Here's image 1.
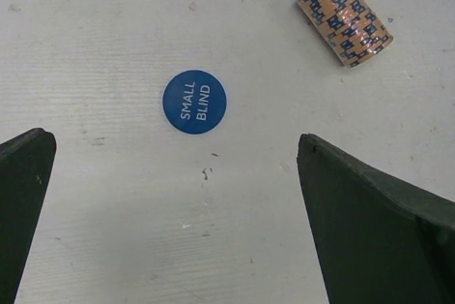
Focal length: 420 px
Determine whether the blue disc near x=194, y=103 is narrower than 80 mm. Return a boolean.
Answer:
True
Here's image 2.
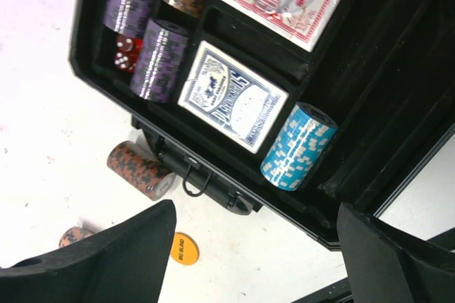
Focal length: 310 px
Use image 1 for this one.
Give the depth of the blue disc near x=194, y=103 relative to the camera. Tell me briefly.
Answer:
Looks like 323 mm.
